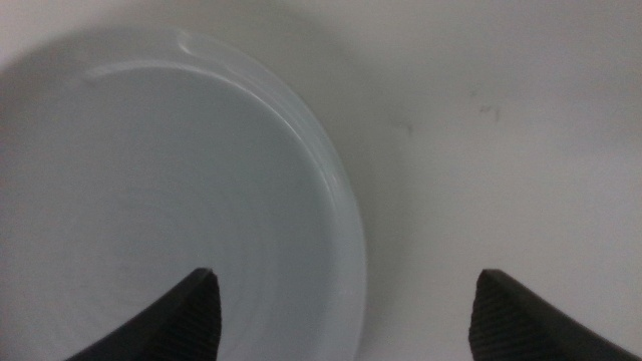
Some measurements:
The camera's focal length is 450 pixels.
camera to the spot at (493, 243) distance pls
~6.6 inches

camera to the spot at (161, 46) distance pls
~7.6 inches

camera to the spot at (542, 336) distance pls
~3.3 inches

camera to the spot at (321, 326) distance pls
~6.9 inches

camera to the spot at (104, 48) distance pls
~7.7 inches

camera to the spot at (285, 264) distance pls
~7.0 inches

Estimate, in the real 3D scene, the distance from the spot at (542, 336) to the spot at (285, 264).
~4.2 inches

